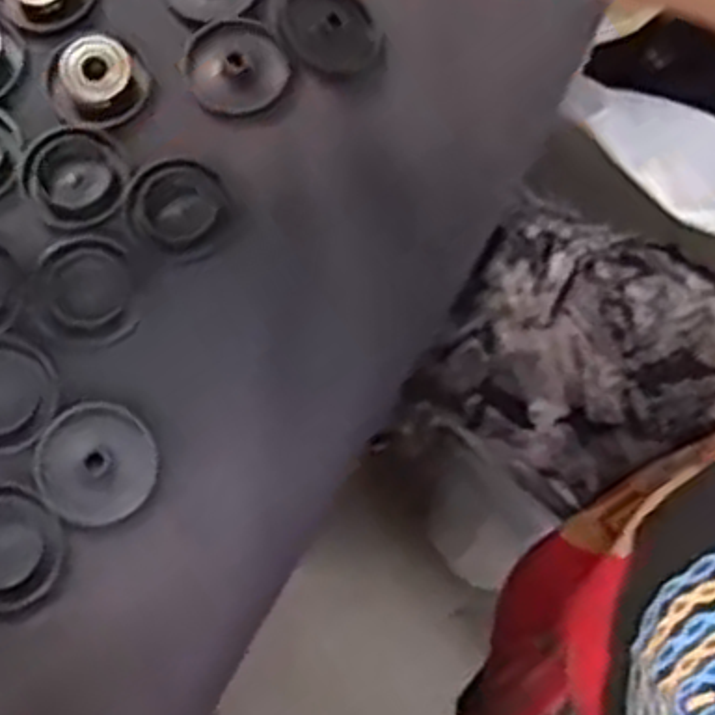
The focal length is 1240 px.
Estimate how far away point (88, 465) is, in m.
0.35
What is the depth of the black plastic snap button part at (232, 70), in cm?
39.6
